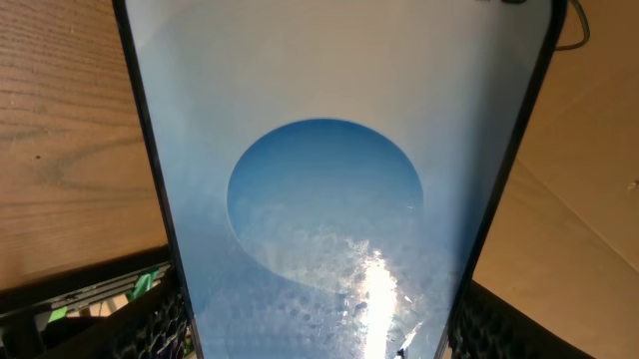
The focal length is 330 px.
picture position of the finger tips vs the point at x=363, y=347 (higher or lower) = Higher.
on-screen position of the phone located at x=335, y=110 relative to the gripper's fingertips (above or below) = Above.
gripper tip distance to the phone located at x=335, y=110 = 56 mm.
